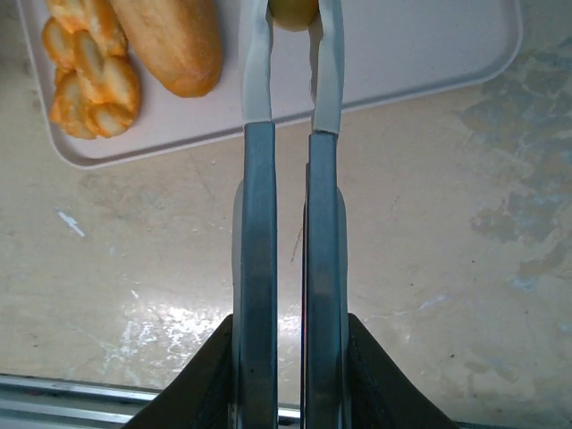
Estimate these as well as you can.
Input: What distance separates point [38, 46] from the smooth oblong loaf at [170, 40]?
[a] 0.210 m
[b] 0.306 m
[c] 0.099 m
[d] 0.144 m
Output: [d]
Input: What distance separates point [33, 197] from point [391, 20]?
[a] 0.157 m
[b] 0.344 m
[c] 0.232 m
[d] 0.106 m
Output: [b]
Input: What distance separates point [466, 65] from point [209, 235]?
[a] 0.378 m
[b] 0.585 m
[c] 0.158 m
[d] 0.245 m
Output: [d]
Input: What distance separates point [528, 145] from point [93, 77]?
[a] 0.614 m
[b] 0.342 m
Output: [b]
